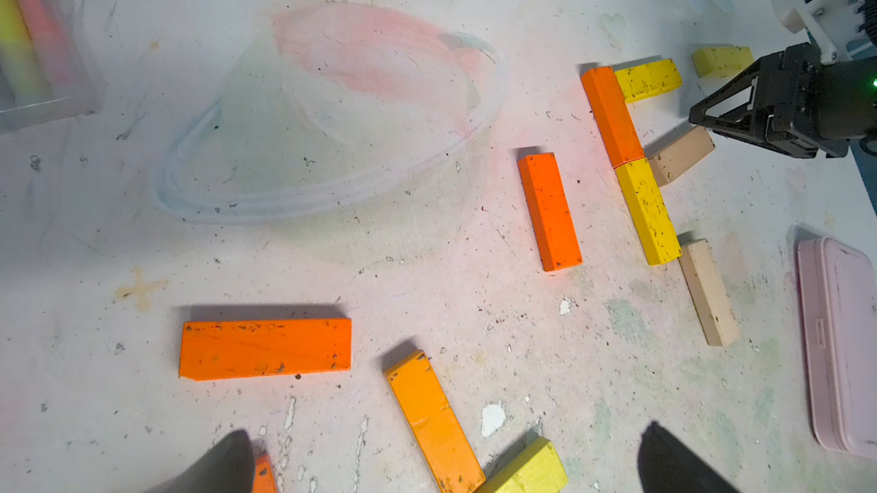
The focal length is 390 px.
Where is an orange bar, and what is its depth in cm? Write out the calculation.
Location: (413, 380)
Opposite edges: (416, 439), (457, 420)
Size in the image = √((457 - 416)² + (439 - 420)²) = 45 px
Physical size ≈ 2.7 cm
Distance = focal length · physical size / size in the image = 390 · 2.7 / 45 = 23.4 cm
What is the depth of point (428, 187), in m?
0.293
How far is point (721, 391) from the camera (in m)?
0.358
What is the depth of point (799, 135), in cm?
29.8
